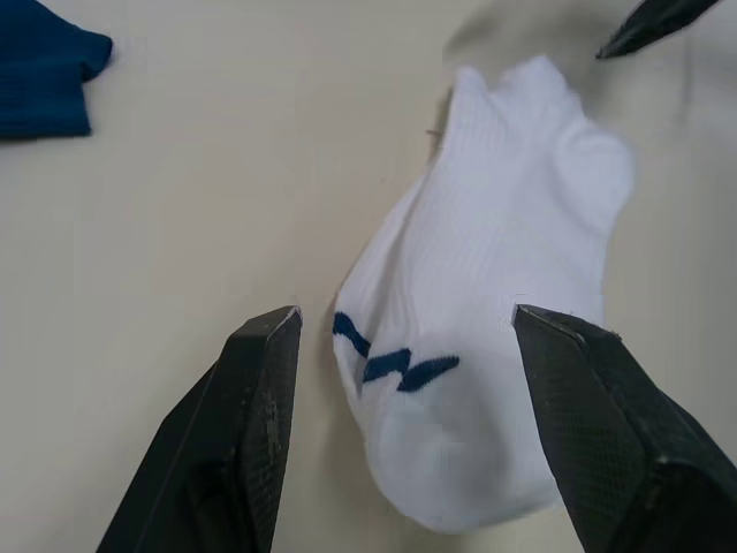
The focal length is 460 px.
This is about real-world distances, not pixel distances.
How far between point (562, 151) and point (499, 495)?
163 millimetres

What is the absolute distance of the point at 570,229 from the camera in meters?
0.185

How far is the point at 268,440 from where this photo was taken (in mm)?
71

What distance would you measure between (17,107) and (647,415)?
22.0 cm

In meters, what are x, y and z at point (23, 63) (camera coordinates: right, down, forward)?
(-0.139, -0.085, 0.180)

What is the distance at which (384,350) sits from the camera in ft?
0.418

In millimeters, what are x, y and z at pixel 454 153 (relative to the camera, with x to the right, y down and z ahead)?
(37, -52, 194)

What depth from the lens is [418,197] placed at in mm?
180

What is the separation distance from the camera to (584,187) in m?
0.201

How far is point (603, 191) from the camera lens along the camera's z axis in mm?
203

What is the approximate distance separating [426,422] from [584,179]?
148 mm

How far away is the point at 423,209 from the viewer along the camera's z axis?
0.563ft

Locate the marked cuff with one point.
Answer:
[408, 311]

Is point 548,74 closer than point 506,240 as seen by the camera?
No

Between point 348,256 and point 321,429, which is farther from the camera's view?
point 348,256

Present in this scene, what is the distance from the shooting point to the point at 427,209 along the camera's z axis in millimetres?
172

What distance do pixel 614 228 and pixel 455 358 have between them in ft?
0.395

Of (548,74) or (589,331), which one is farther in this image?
(548,74)
